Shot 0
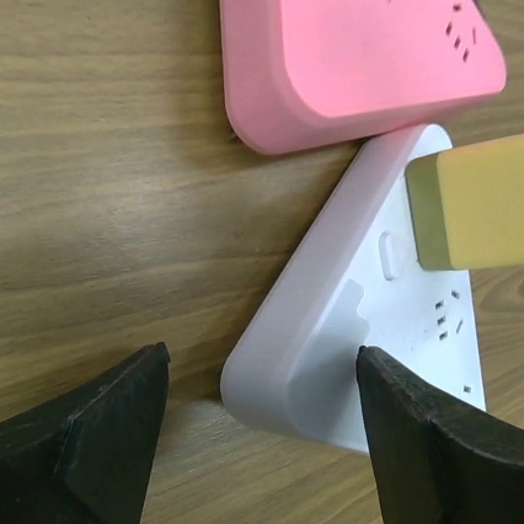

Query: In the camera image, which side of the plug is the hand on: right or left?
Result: Left.
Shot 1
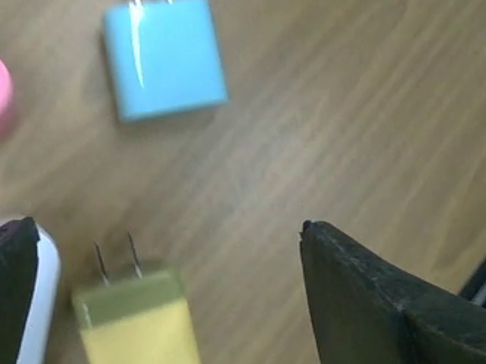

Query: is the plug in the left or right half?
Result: Left.
